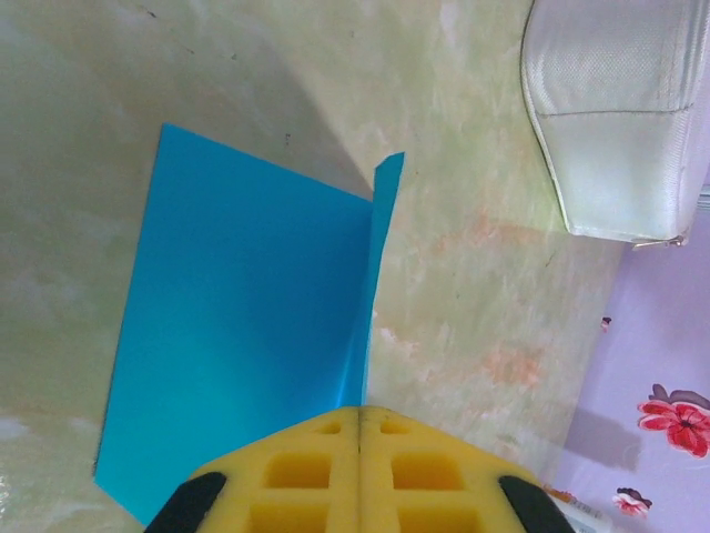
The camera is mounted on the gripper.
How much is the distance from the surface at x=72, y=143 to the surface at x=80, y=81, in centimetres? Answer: 1.4 centimetres
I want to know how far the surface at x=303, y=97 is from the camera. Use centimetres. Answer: 14.4 centimetres
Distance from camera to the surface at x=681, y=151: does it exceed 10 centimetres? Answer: Yes
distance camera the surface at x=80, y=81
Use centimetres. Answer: 9.5 centimetres
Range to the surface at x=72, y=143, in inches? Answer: 3.8 inches
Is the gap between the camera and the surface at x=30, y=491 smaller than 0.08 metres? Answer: No
